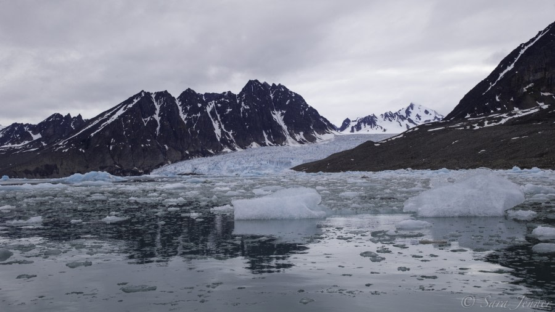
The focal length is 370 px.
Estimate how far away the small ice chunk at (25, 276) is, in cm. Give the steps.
Edges: (16, 276), (36, 276)
Actual span ≈ 36.3 cm
Span in pixels = 36 - 16 = 20 px
Distance from the camera = focal length · actual span / span in pixels = 370 · 36.3 / 20 = 671.5 cm
